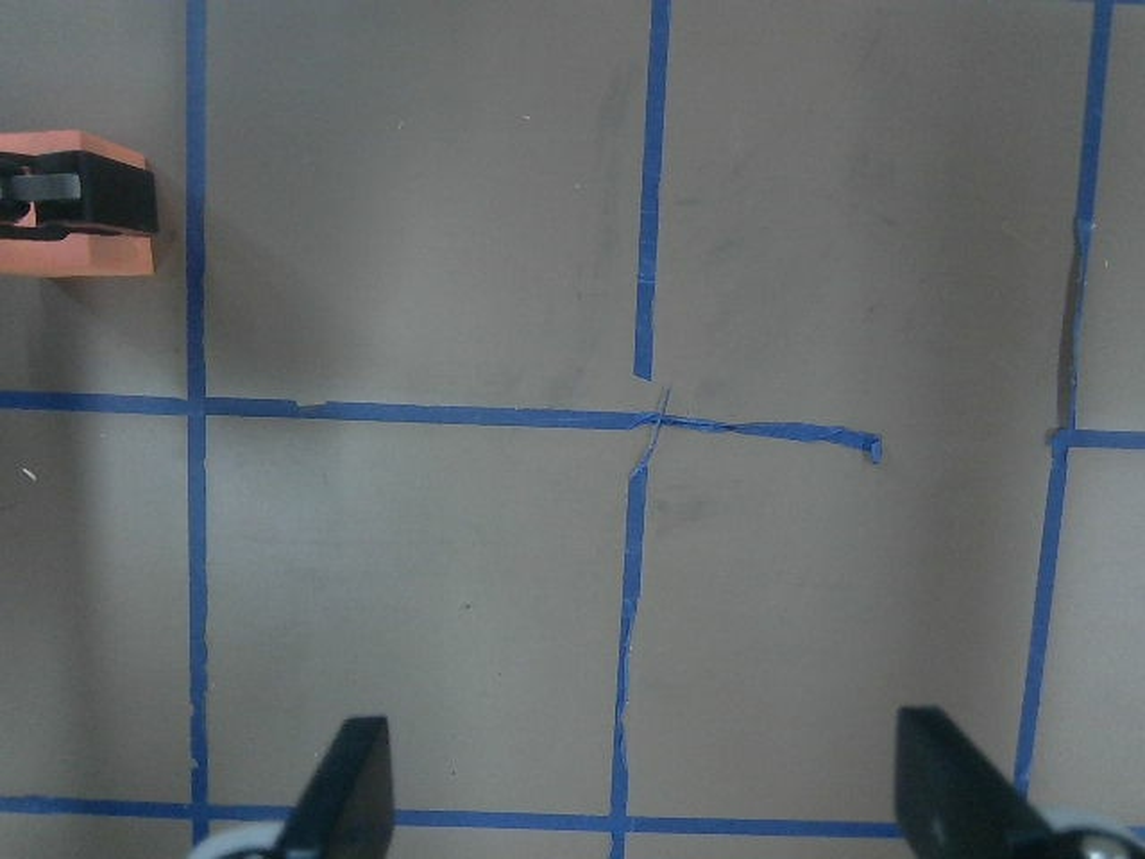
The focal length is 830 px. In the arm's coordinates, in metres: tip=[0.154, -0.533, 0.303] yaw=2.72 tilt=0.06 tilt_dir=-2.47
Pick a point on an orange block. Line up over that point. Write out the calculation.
Orange block: at (81, 255)
Spot straight below the gripper: (589, 506)
Gap right in the picture ≈ -0.234 m
Gap up in the picture ≈ 0.133 m
Picture right, in the arm's axes = (cos(yaw), sin(yaw)) = (cos(2.72), sin(2.72)) = (-0.912, 0.409)
Picture up, in the arm's axes = (-sin(yaw), cos(yaw)) = (-0.409, -0.912)
Move = gap right · picture right + gap up · picture up = -0.234 · (-0.912, 0.409) + 0.133 · (-0.409, -0.912) = (0.159, -0.217) m
Target = tip + move = (0.154, -0.533) + (0.159, -0.217) = (0.313, -0.750) m
Length of the move = √(0.159² + (-0.217)²) = 0.269 m
Lined up before the move (within 0.02 m)? 0.269 ≥ 0.02, so no
